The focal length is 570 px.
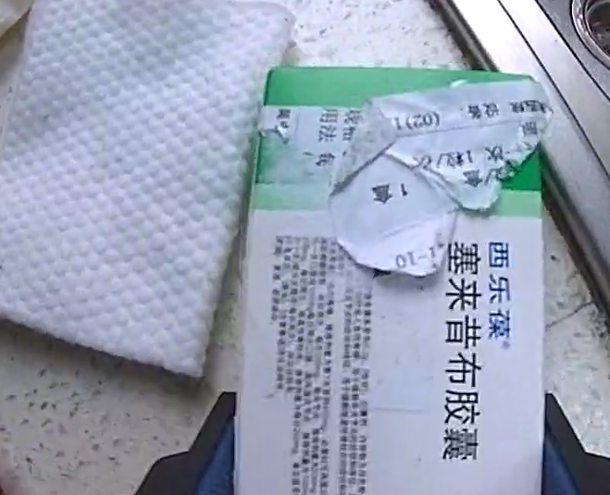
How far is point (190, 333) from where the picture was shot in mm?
123

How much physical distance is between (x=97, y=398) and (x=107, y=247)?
0.121 ft

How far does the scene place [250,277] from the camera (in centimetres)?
10.7

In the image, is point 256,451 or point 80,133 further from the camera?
point 80,133

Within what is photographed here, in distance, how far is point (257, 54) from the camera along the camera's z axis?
0.135 m

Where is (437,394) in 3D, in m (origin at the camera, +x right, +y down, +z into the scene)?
(0.023, 0.026, 0.097)

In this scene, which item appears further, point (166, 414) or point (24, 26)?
point (24, 26)

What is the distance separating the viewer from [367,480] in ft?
0.311

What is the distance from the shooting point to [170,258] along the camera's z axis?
12.7cm

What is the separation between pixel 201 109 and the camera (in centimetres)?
13.4

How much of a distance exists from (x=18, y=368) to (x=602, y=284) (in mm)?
148

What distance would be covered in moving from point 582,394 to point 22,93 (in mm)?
162

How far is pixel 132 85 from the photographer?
13.7 cm

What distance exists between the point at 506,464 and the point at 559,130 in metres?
0.083

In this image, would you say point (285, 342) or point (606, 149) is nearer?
point (285, 342)

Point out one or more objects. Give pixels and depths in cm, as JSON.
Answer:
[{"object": "medicine box", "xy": [389, 365], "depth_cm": 9.9}]

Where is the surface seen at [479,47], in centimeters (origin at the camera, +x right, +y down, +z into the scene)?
(4.5, -5.3, 13.8)

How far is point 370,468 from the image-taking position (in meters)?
0.095
